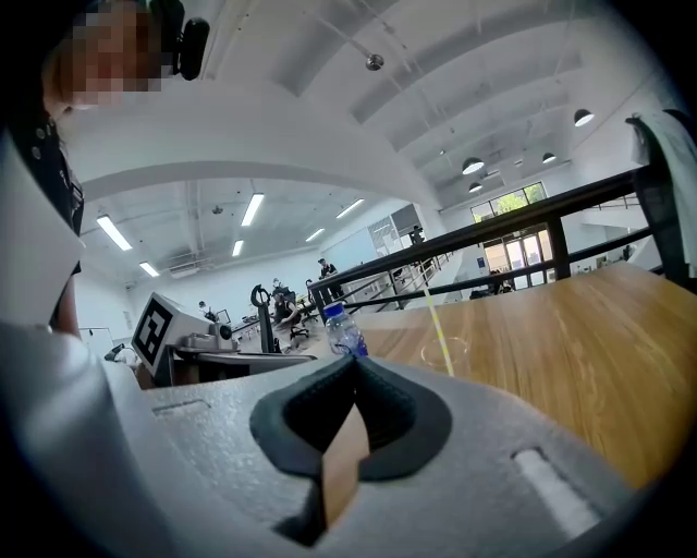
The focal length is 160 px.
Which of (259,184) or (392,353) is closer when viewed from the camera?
(392,353)

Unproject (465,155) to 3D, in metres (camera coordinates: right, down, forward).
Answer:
(3.668, -3.835, 3.934)

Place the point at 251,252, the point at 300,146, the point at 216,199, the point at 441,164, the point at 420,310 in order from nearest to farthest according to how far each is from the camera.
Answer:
the point at 420,310 → the point at 300,146 → the point at 216,199 → the point at 441,164 → the point at 251,252

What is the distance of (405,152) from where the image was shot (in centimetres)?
379.1

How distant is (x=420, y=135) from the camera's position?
10.268 ft

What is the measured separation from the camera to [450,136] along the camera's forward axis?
3.21 metres

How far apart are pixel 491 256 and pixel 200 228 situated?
401.82 inches

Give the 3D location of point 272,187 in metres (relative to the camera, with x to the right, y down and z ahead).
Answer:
(-1.910, -2.146, 3.558)

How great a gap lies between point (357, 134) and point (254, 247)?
16.228 feet

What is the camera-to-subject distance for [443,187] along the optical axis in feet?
18.41

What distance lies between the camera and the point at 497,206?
449.6 centimetres

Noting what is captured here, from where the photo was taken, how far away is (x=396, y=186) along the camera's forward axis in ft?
10.38

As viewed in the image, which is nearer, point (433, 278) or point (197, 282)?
point (433, 278)

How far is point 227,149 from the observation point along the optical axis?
1050 mm

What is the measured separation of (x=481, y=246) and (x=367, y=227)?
5002mm

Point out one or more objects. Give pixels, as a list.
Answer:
- straw (435, 317)
- cup (447, 352)

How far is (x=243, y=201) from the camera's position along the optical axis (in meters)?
3.59

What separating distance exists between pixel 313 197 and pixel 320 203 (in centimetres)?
51.0
